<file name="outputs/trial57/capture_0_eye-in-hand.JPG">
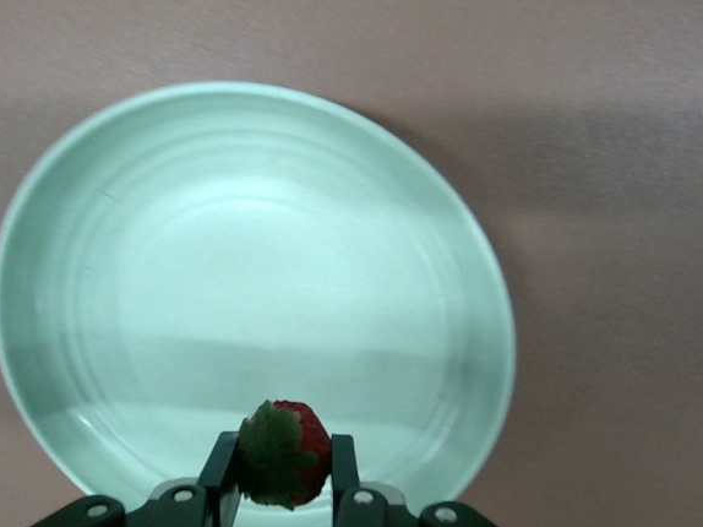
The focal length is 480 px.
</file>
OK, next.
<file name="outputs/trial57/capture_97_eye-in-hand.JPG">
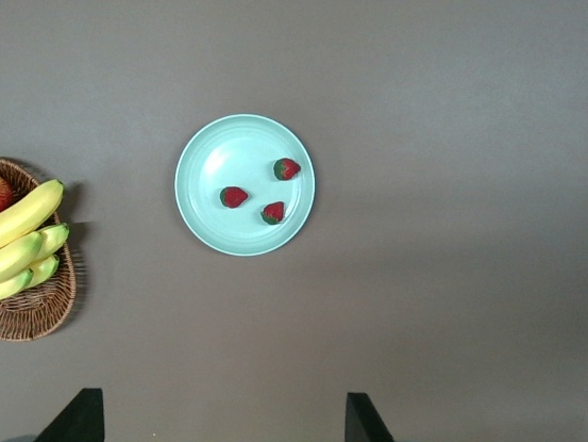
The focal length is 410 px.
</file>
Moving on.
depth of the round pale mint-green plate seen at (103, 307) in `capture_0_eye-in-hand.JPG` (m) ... 0.20
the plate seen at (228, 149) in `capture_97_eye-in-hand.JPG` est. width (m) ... 0.20
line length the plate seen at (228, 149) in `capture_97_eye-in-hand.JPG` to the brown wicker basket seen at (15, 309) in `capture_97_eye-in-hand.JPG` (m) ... 0.42
